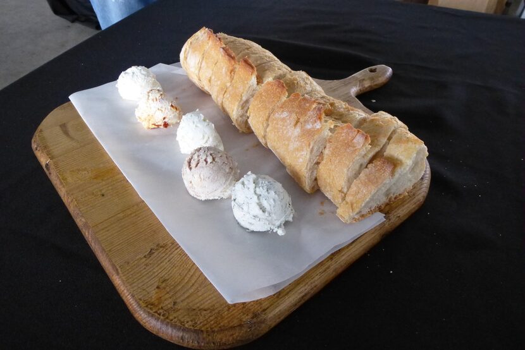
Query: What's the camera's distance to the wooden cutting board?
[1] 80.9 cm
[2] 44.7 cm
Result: 2
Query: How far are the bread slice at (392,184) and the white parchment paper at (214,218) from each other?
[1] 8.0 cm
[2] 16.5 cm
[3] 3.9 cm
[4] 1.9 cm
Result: 2
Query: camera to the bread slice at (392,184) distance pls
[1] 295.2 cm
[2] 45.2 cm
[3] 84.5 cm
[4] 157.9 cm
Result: 2
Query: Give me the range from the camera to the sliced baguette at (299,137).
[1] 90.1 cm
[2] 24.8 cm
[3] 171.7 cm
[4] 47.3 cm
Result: 4
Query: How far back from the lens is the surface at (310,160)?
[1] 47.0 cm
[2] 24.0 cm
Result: 1
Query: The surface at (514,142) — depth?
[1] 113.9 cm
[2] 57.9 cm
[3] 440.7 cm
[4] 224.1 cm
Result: 2
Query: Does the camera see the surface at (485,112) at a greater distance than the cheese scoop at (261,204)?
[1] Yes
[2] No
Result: 1
